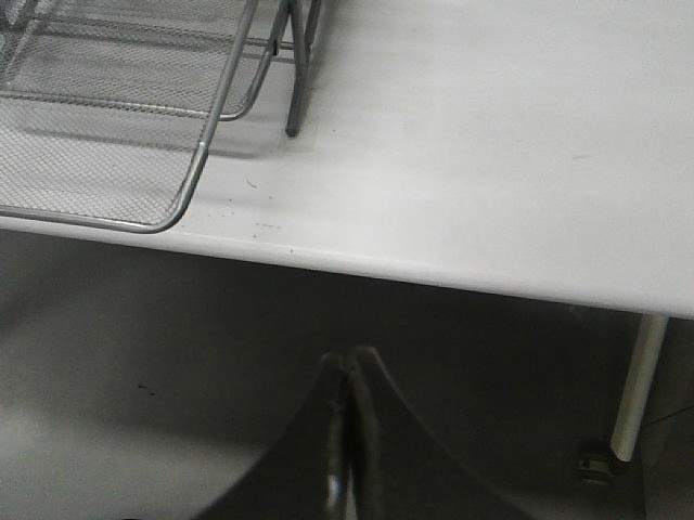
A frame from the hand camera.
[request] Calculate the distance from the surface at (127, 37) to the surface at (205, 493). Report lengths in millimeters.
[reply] Approximately 833 millimeters.
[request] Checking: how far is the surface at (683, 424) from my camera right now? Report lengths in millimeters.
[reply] Approximately 788 millimeters.
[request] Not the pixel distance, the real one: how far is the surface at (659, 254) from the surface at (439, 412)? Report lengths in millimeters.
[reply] Approximately 720 millimeters.
